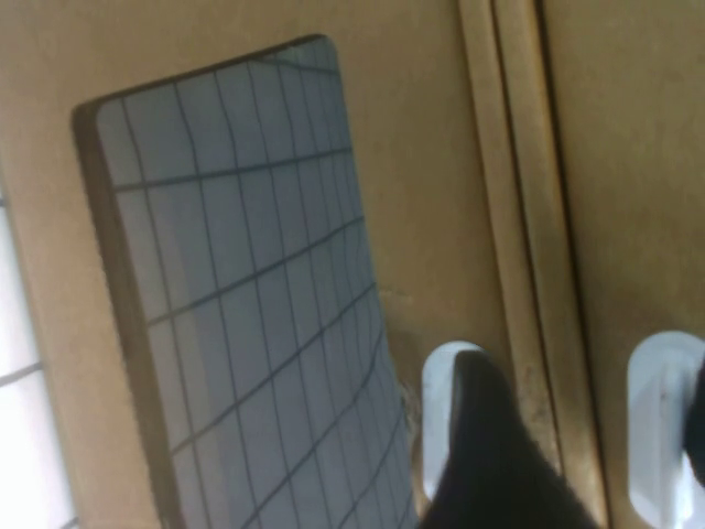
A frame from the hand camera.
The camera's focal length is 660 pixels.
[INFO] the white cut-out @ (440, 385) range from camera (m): 0.144
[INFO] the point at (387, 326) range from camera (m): 0.149
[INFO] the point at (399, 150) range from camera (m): 0.142
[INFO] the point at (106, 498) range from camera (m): 0.191
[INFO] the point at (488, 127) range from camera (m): 0.133
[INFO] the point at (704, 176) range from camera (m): 0.122
